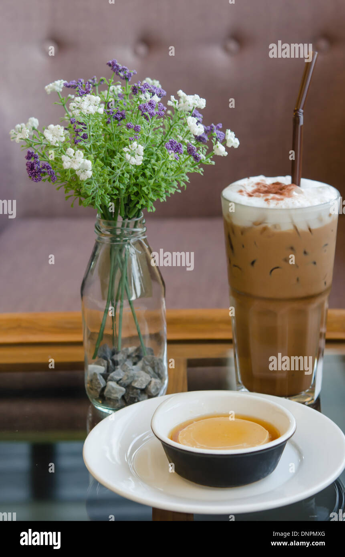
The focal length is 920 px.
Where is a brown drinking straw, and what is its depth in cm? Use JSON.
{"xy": [300, 121], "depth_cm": 68.6}
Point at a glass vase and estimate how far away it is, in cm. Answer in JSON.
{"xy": [122, 318], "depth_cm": 69.8}
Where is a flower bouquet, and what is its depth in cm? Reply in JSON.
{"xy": [121, 185], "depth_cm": 64.7}
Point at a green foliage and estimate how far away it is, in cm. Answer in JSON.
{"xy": [113, 154], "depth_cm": 66.6}
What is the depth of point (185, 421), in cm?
62.8
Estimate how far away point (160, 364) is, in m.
0.712
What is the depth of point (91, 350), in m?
0.704
